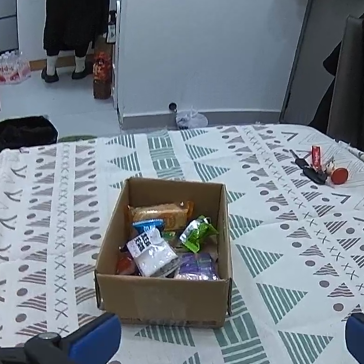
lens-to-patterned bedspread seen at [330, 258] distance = 52 centimetres
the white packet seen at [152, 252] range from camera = 43 centimetres
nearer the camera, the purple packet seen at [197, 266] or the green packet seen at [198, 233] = The purple packet
